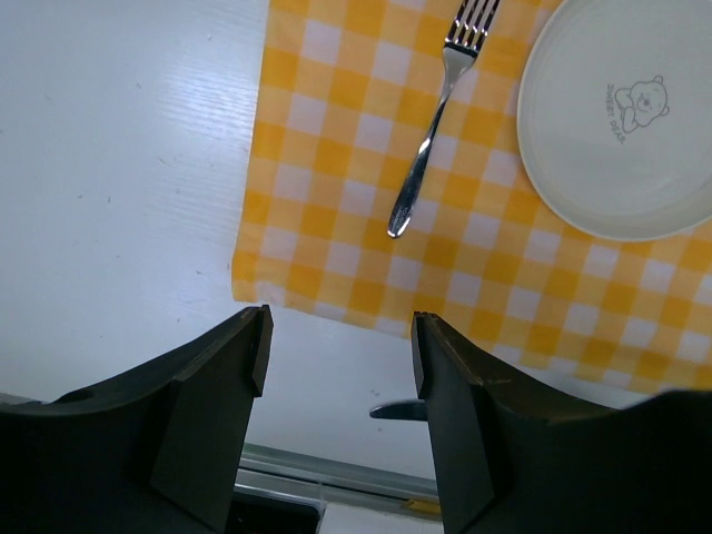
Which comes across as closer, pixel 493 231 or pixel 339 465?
pixel 493 231

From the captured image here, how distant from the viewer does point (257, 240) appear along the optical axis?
1.103ft

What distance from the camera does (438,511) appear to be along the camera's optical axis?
453 millimetres

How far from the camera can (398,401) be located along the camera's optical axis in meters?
0.41

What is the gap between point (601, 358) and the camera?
1.234 feet

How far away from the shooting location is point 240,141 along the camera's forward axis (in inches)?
13.29

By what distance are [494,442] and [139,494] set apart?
0.189ft

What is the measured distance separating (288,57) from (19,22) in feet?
0.65

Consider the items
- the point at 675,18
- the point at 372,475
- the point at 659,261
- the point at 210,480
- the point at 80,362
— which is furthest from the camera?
the point at 372,475

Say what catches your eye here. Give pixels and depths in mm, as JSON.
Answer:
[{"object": "plate", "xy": [623, 122], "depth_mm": 327}]

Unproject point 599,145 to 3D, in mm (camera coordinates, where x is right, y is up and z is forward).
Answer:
(186, 97, 332)

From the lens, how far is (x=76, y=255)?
36.5cm

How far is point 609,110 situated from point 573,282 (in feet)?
0.44

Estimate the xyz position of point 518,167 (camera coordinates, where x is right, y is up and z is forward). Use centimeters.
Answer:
(12.7, 8.1, 33.9)

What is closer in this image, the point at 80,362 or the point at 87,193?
the point at 87,193

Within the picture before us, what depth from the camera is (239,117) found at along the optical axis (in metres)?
0.33

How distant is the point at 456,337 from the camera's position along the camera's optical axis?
0.375 feet

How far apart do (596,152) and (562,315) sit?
0.13m
